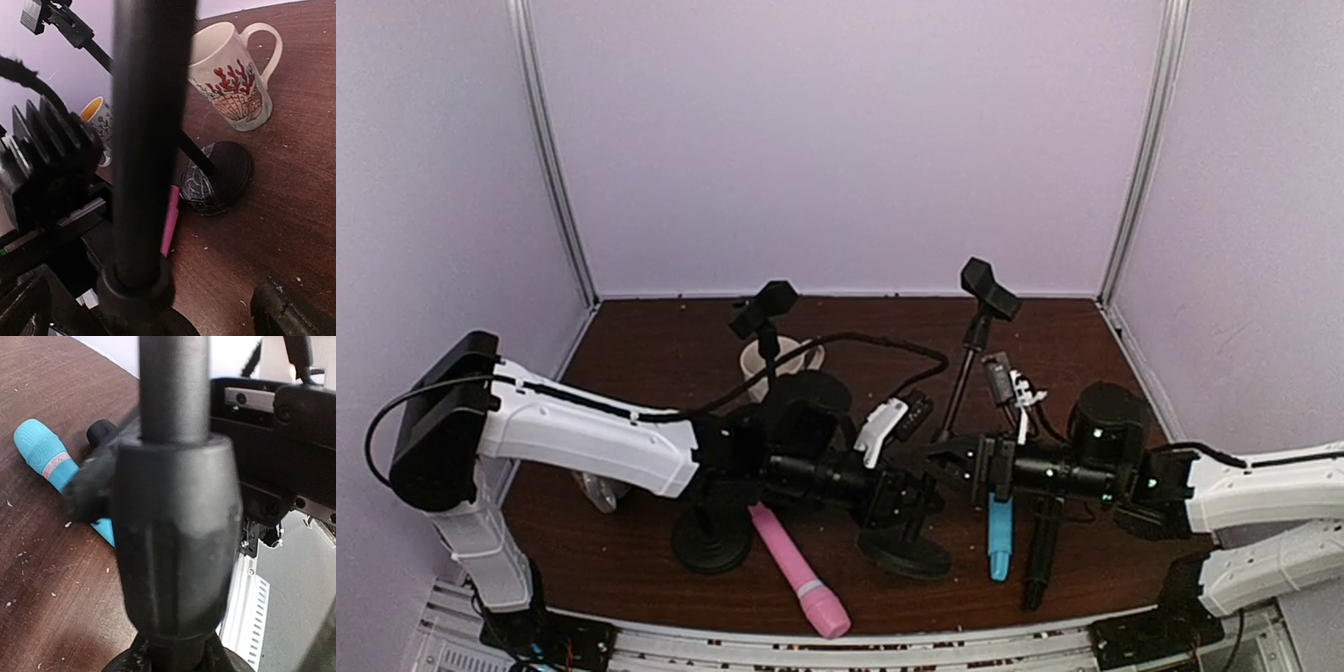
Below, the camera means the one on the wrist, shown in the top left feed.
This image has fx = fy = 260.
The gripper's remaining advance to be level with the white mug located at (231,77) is 24 centimetres.
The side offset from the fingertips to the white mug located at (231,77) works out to 10 centimetres to the right.
